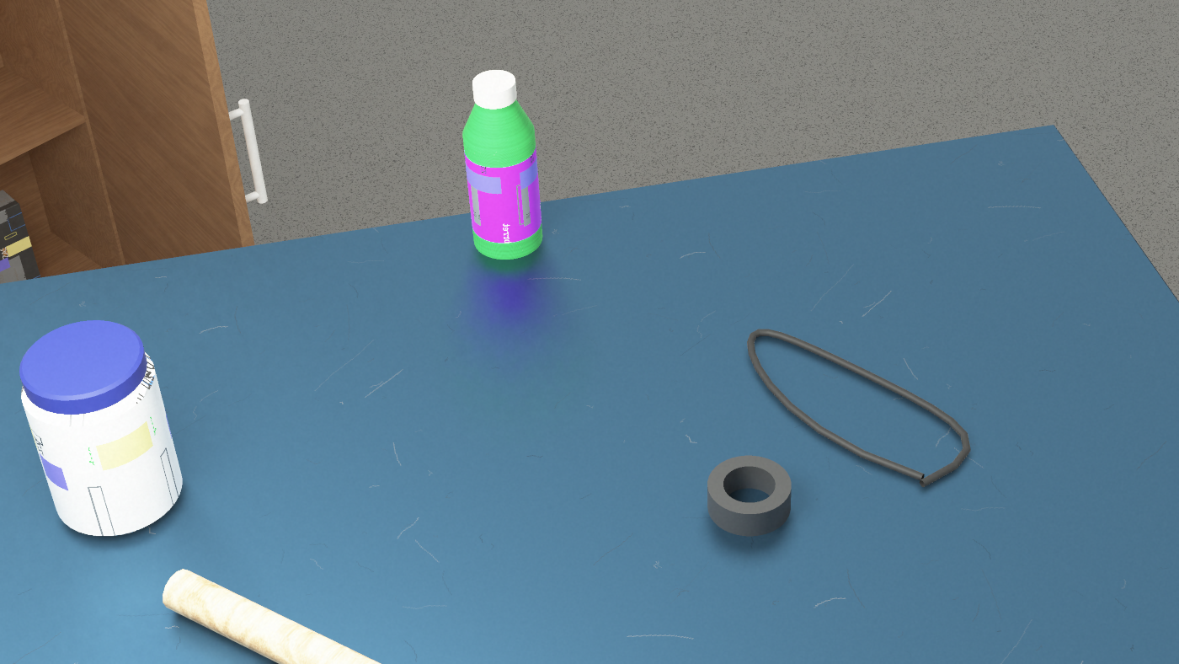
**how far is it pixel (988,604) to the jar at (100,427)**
531mm

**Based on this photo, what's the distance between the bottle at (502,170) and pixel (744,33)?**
2109mm

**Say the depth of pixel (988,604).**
1102mm

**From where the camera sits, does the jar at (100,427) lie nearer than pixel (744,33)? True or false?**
true

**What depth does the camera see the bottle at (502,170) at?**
1329mm

